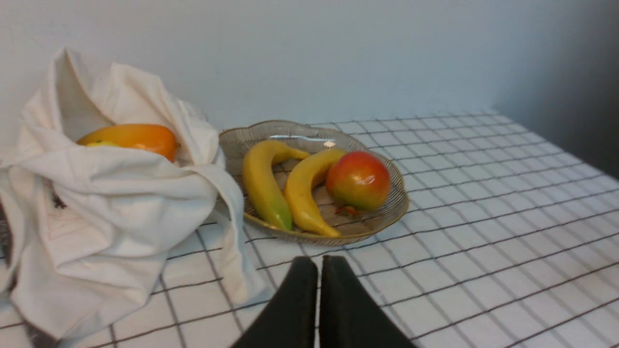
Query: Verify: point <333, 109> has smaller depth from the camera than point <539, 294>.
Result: no
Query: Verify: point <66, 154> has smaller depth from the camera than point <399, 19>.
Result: yes
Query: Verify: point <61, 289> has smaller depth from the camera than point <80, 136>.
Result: yes
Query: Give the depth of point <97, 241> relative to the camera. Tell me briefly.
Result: Point <97, 241> appears at a camera distance of 0.378m.
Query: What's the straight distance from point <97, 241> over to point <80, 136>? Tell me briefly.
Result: Point <97, 241> and point <80, 136> are 0.149m apart.
